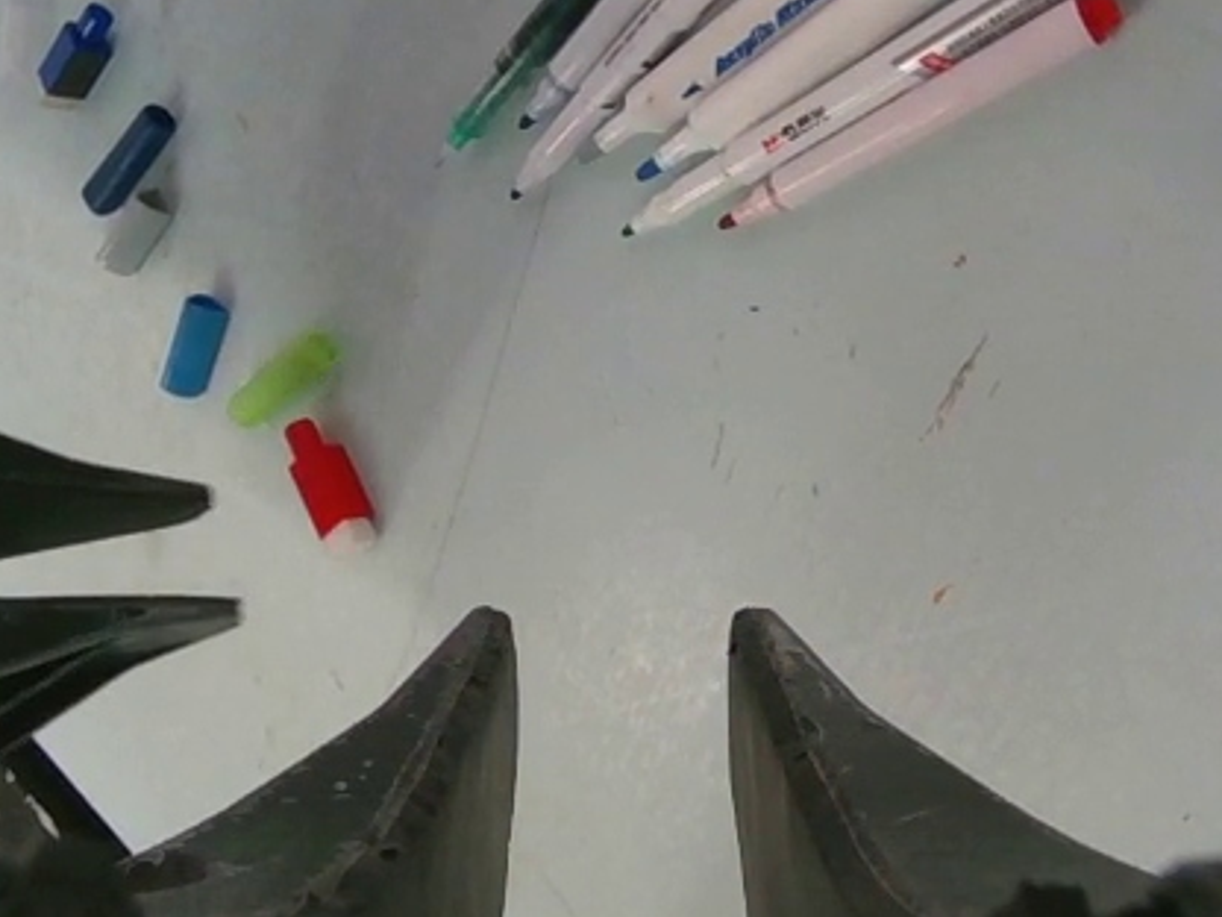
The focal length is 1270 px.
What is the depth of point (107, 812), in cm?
43.8
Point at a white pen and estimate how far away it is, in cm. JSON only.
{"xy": [1076, 24], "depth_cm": 22.0}
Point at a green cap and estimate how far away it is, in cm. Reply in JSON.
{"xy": [298, 365], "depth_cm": 34.9}
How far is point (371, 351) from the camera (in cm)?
34.3
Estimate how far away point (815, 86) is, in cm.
25.7
